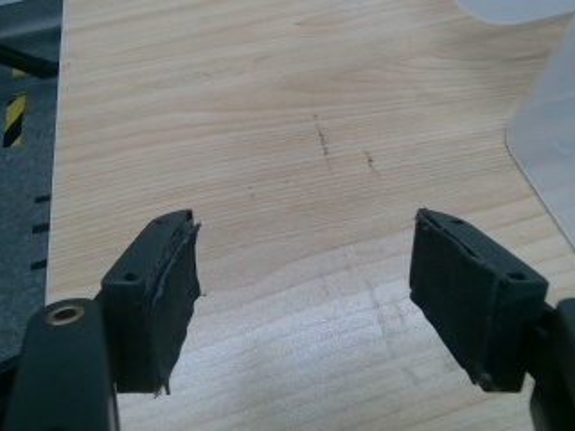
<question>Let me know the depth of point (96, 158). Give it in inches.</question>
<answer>Looks like 8.3 inches.</answer>
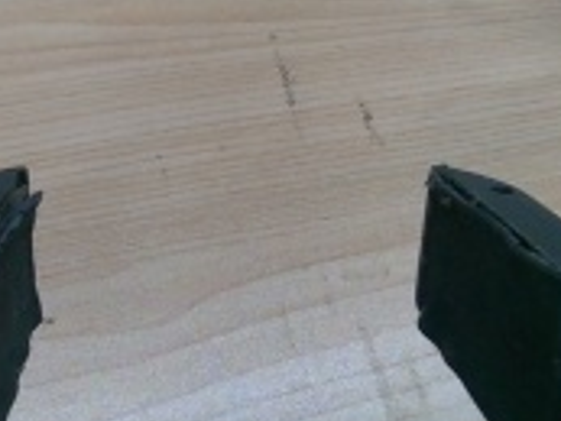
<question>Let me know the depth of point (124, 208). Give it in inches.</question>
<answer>Looks like 7.8 inches.</answer>
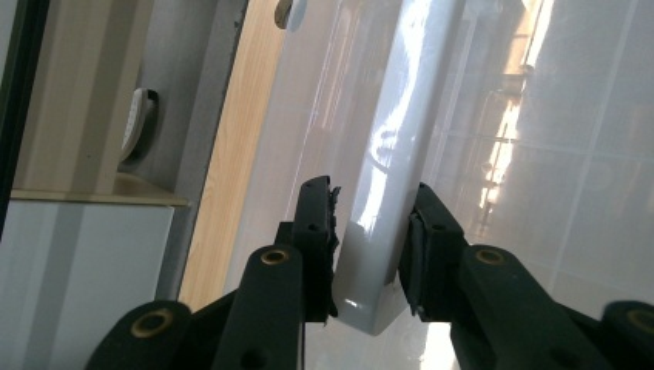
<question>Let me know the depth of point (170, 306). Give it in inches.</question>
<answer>Looks like 2.5 inches.</answer>
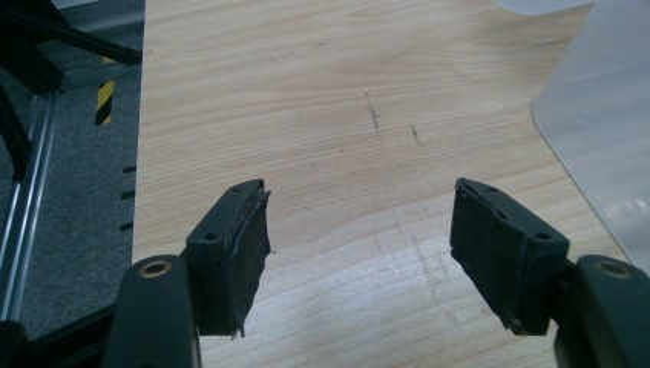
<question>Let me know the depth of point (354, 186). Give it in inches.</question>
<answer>Looks like 7.3 inches.</answer>
